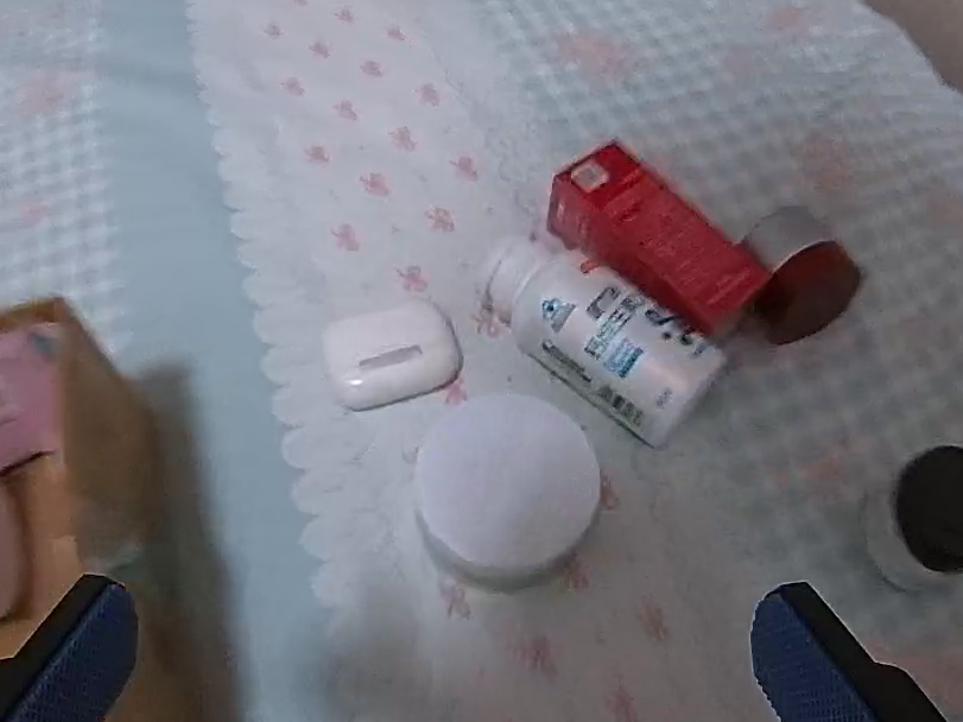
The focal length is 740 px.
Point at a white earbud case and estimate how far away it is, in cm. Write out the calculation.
Pixel: (391, 356)
Opposite edges: (327, 372), (456, 338)
Apparent span = sqrt((456 - 327)**2 + (372 - 338)**2) = 133 px
Real span ~ 5.6 cm
Depth = focal length * real span / apparent span = 740 * 5.6 / 133 = 31.2 cm
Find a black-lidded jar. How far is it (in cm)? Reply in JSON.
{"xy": [937, 526], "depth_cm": 22.7}
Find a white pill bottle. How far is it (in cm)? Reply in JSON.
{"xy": [610, 337], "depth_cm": 27.4}
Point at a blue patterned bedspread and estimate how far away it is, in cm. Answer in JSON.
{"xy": [566, 5], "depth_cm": 42.6}
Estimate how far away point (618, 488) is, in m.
0.285
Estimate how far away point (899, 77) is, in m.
0.408
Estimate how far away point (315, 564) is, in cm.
27.6
